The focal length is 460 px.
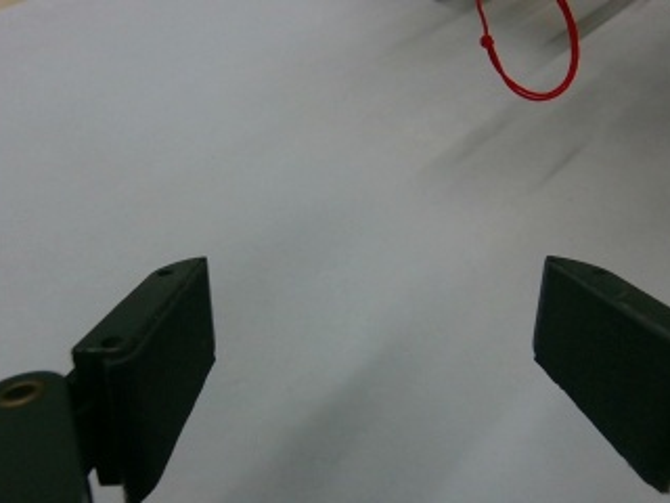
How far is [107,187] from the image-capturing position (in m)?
0.213

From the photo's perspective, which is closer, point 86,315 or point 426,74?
point 86,315

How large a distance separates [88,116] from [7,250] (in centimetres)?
8.9

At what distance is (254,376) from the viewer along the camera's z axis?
159 millimetres

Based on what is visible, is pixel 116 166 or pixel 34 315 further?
pixel 116 166

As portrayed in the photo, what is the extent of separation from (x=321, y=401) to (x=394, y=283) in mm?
54

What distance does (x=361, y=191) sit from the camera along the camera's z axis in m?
0.208

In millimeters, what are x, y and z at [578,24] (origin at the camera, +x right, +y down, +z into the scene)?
(158, -147, 291)

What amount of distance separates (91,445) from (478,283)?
147 mm

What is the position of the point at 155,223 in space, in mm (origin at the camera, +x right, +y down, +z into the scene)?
(-79, -12, 200)

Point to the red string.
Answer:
[574, 51]

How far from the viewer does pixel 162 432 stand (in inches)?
2.85

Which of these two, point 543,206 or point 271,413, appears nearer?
point 271,413

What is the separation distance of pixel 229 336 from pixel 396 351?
0.201ft

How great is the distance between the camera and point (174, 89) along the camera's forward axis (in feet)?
0.842

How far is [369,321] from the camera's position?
0.170 meters

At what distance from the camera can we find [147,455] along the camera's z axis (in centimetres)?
6.8

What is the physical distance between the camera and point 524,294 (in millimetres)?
176
